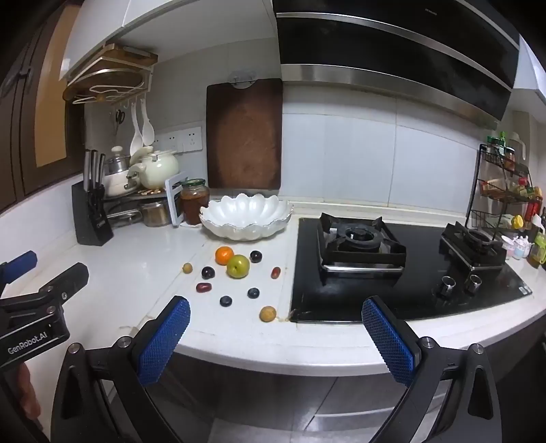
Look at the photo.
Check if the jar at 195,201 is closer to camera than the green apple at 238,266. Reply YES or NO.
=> NO
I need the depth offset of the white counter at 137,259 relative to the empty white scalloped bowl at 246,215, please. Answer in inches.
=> -9.3 inches
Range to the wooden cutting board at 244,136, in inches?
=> 25.7 inches
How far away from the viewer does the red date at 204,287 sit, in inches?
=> 15.4 inches
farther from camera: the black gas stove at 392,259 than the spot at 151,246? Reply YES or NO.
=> NO
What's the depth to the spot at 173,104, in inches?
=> 25.2 inches
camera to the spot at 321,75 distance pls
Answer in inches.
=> 18.6 inches
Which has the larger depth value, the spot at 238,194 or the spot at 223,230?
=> the spot at 238,194
